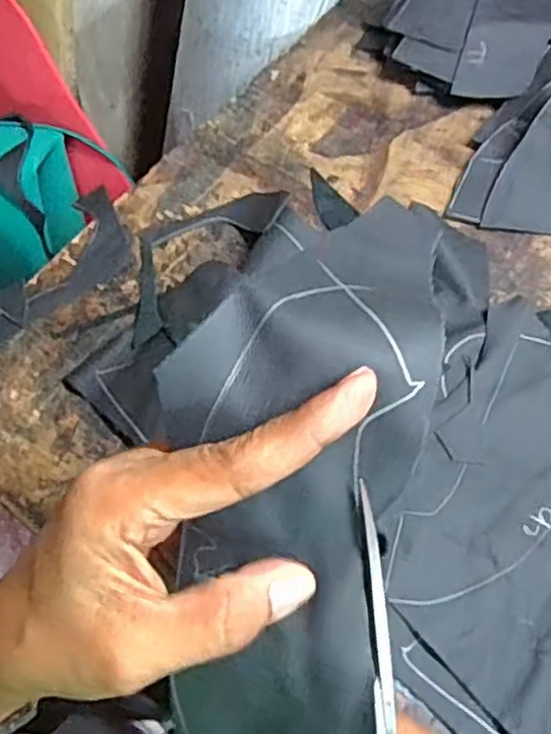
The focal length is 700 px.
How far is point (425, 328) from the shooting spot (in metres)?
0.215

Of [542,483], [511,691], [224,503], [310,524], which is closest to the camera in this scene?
[224,503]

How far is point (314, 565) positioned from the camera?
218 mm

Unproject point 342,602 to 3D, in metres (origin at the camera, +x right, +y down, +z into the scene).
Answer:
(0.021, 0.073, 0.217)

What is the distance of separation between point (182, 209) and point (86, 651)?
0.316 m

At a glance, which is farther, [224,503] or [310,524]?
[310,524]

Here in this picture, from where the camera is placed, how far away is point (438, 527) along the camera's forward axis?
37.1 cm

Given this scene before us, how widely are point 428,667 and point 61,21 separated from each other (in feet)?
1.621

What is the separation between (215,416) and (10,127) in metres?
0.463

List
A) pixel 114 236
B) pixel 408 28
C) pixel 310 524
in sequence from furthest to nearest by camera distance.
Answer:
pixel 408 28 > pixel 114 236 > pixel 310 524

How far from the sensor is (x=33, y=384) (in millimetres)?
399

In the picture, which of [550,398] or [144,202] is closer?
[550,398]

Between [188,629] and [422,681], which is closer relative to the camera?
[188,629]

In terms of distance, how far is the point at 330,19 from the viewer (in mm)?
541

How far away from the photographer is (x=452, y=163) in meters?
0.483

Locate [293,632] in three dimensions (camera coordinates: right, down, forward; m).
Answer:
(0.006, 0.084, 0.220)

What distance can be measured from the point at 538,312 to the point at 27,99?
1.449 ft

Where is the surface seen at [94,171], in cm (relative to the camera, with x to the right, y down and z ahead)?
(-15.4, -16.6, 59.9)

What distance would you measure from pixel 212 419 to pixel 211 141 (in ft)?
1.059

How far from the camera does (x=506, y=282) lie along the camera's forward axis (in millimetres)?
448

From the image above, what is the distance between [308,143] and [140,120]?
0.328m

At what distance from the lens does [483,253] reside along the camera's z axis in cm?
45.1

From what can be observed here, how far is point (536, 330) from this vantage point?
1.392 feet
